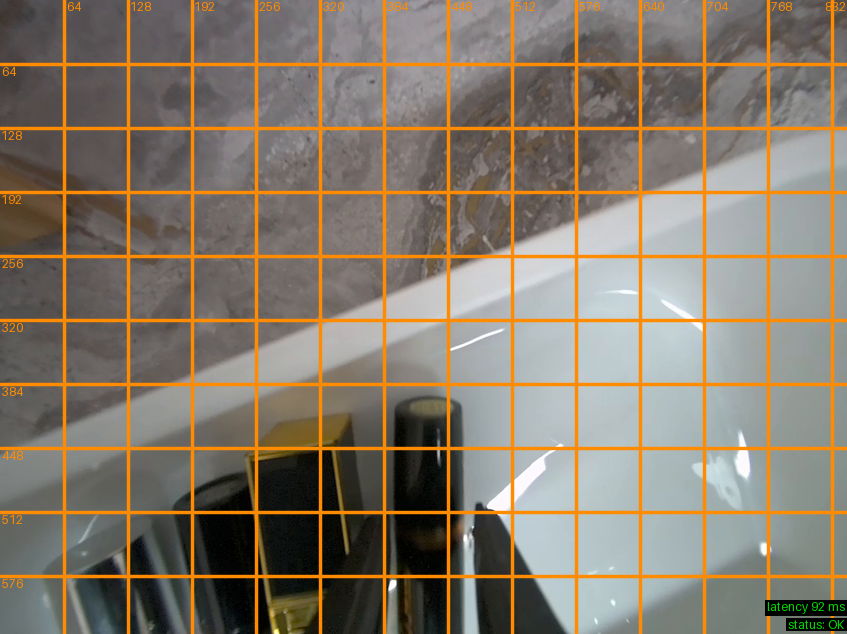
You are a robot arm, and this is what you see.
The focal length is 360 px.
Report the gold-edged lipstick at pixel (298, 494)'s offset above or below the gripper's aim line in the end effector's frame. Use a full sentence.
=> The gripper's vertical error to the gold-edged lipstick at pixel (298, 494), expressed in its own frame, is 0.5 inches up.
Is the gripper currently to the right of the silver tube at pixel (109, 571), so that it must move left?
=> yes
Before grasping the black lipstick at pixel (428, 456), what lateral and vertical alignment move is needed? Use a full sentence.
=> You point straight at the black lipstick at pixel (428, 456) after moving 0.0 inches left and 0.7 inches up.
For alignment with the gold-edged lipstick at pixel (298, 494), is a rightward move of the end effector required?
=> no
